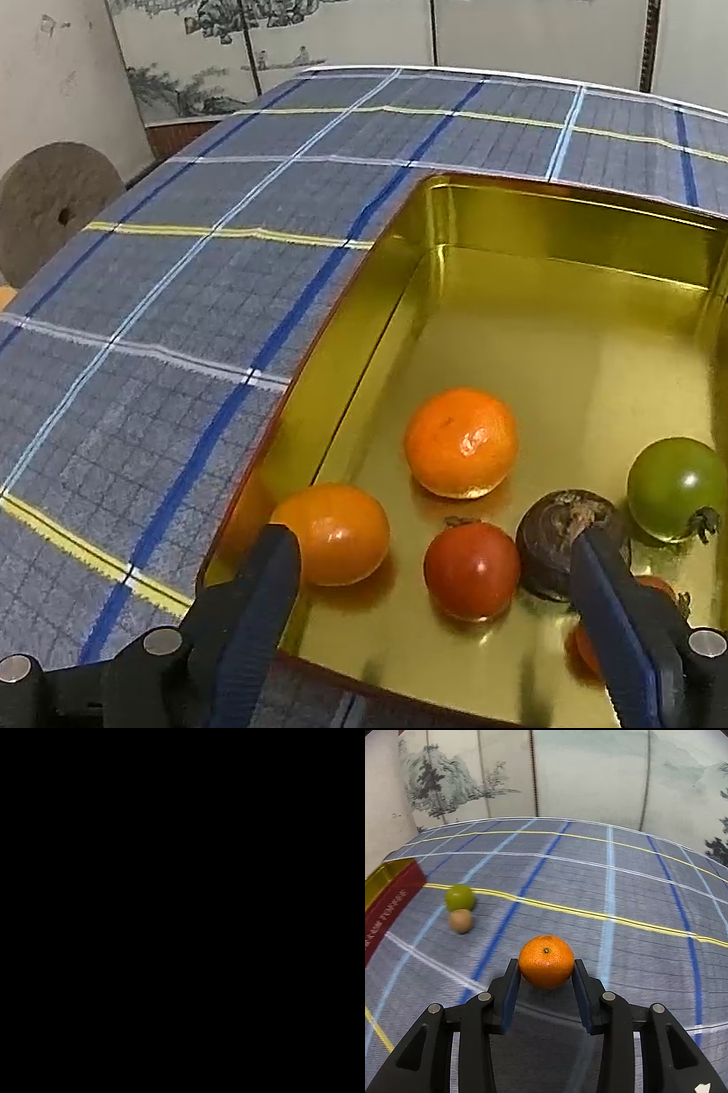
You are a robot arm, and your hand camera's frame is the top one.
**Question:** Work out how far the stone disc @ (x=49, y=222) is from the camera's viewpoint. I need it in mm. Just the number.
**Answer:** 1168

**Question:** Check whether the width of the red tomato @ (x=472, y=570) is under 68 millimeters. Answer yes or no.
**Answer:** yes

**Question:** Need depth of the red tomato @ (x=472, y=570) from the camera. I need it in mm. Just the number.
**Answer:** 154

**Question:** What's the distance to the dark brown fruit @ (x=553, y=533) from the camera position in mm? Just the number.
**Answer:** 162

